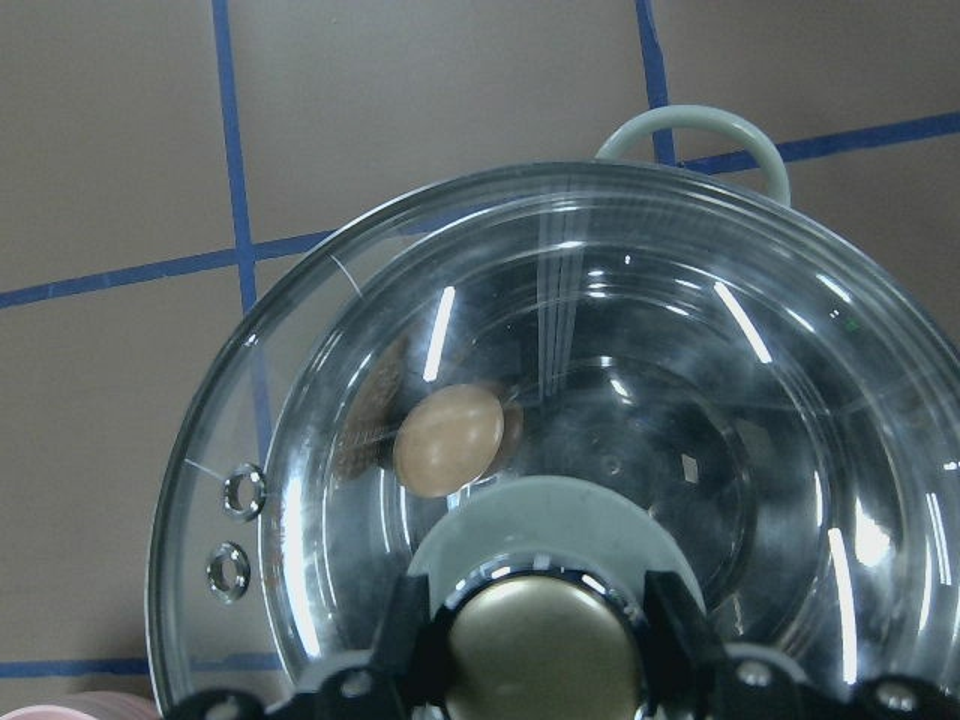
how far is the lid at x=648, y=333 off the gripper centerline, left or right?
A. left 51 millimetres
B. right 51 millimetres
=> B
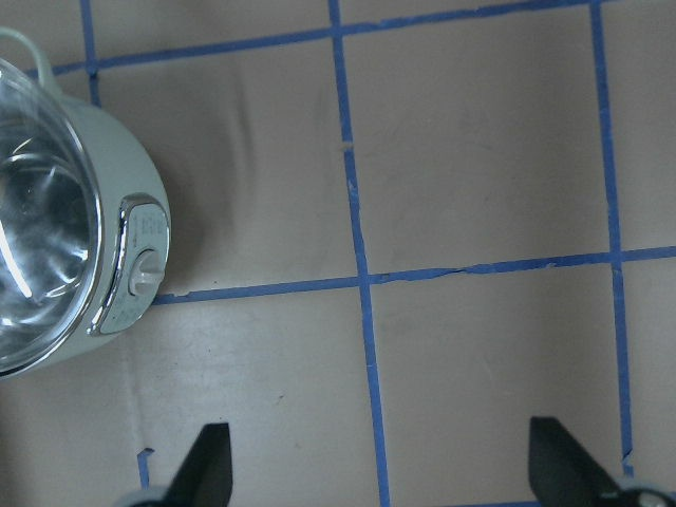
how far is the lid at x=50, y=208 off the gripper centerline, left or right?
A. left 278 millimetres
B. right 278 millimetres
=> A
